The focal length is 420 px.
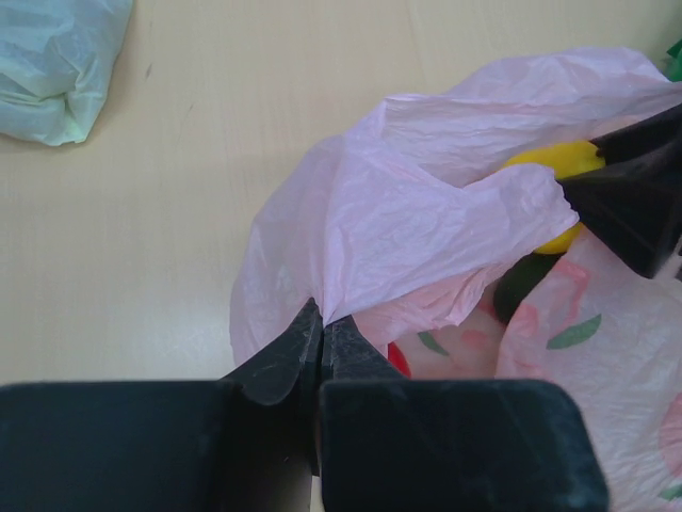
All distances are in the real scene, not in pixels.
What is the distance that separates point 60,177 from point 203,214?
124 mm

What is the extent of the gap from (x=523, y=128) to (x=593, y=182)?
0.154 ft

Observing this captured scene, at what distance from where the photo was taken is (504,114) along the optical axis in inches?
9.02

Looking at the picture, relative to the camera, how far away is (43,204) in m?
0.34

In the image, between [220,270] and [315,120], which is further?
[315,120]

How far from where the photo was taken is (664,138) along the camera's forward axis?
0.21 m

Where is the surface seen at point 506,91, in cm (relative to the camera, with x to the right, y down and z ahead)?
(9.2, -9.7, 23.5)

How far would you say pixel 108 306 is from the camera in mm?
324

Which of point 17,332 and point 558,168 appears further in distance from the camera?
point 17,332

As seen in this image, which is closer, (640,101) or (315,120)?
(640,101)

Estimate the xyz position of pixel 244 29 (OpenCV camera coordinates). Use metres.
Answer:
(-0.094, -0.219, 0.389)

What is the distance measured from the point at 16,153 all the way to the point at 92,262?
0.12 metres

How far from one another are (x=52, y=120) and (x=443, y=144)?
12.32 inches

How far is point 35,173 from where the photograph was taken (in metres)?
0.34

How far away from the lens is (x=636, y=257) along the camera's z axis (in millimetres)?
212

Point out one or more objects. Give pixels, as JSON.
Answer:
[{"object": "dark green fruit", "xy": [523, 288]}]

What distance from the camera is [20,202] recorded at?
337 millimetres

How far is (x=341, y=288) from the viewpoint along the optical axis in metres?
0.14
